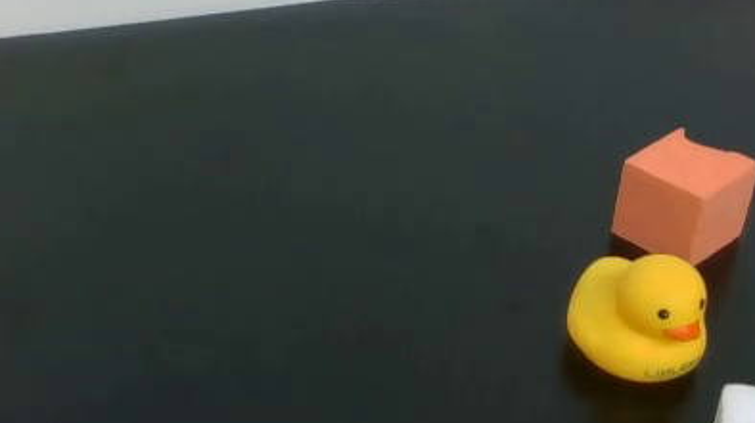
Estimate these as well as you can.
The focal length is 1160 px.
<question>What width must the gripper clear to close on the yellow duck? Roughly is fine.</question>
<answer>51 mm</answer>
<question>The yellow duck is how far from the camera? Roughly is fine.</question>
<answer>437 mm</answer>
